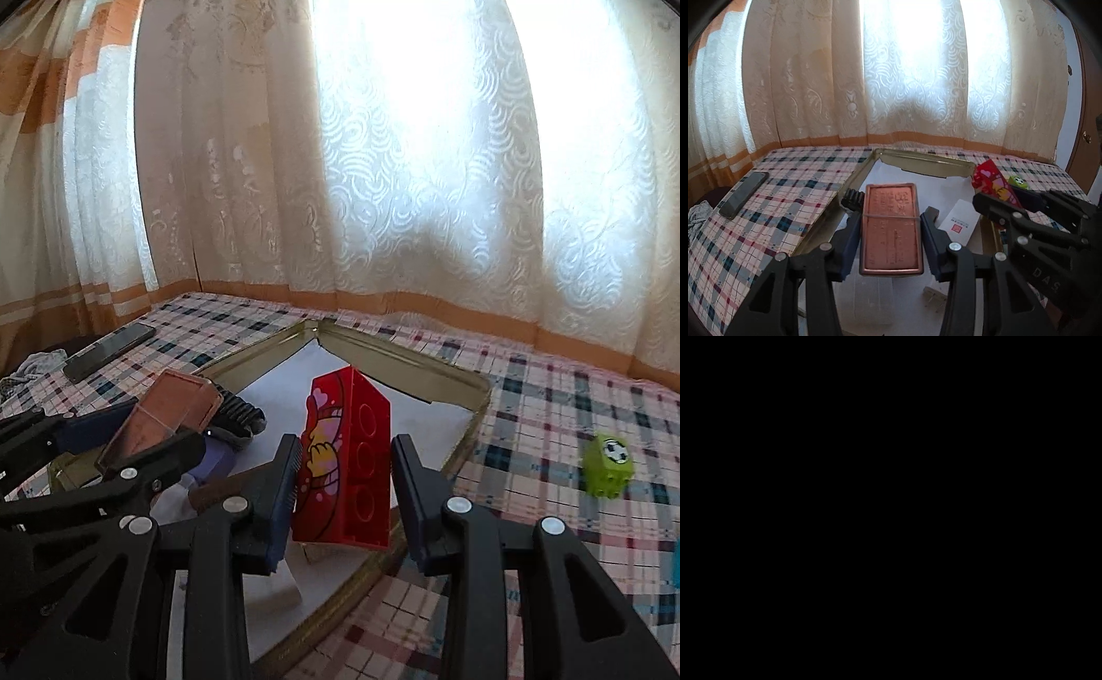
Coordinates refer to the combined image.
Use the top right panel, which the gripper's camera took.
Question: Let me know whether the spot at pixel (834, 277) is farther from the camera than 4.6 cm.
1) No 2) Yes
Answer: 2

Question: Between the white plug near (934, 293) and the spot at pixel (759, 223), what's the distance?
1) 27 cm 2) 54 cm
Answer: 1

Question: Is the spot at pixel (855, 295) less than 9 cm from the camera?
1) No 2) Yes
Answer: 1

